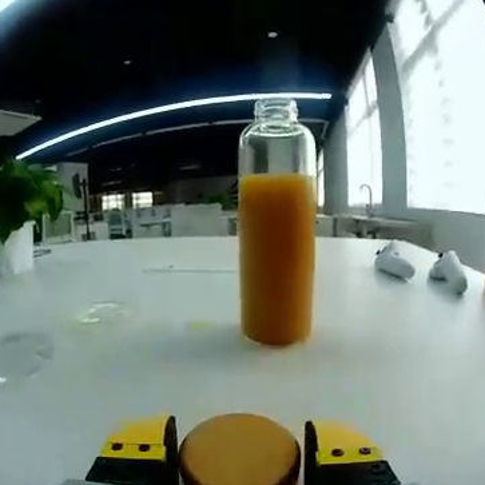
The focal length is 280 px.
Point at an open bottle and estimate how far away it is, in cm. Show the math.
Location: (277, 225)
Endpoints: (238, 222), (315, 222)
Size in the image = 315 - 238 = 77 px
Actual size: about 6.4 cm
Depth = focal length * actual size / size in the image = 280 * 6.4 / 77 = 23.3 cm
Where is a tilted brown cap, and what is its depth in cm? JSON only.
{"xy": [239, 469], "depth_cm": 8.4}
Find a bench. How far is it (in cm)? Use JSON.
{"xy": [477, 396], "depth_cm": 14.7}
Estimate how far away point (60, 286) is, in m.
0.438
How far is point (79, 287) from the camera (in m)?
0.429
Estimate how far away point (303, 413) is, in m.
0.162
